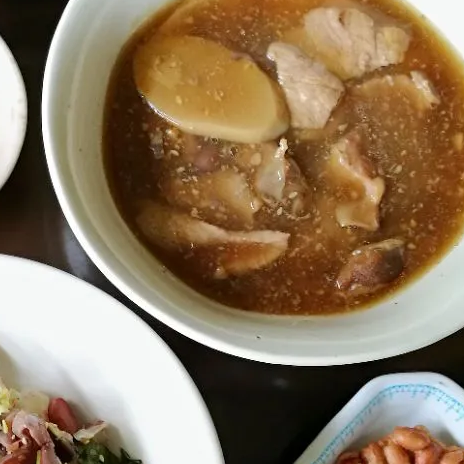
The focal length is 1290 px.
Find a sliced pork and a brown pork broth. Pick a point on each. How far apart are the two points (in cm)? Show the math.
Sliced pork: at (353, 40), depth ~ 43.3 cm
Brown pork broth: at (362, 112), depth ~ 43.4 cm
Gap in the image plane ~ 2.4 cm
Depth gap = 43.4 - 43.3 = 0.1 cm
Straight-line distance = sqrt(gap in the image plane**2 + depth gap**2) = sqrt(2.4**2 + 0.1**2) = 2.4 cm
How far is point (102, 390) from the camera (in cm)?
41.2
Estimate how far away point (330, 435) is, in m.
0.429
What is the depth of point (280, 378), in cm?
44.5
